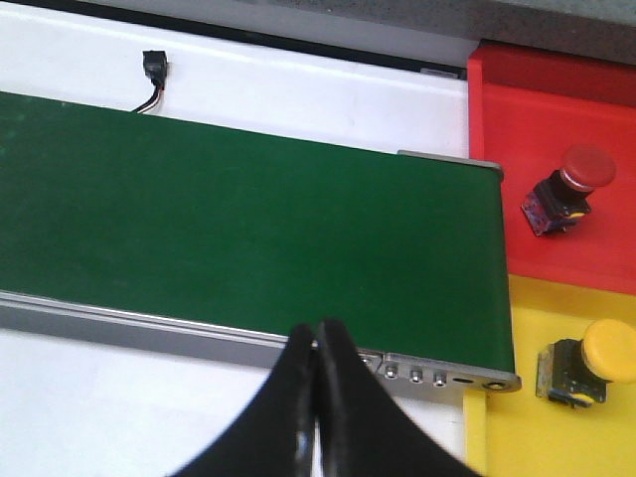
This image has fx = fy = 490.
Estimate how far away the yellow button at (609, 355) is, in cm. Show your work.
Real span ≈ 3.6 cm
Opposite edges: (609, 319), (609, 380)
Span in pixels = 380 − 319 = 61 px
Distance = focal length × real span / span in pixels = 490 × 3.6 / 61 = 28.9 cm
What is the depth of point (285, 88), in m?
0.48
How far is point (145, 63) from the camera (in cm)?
46.2
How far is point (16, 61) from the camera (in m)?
0.48
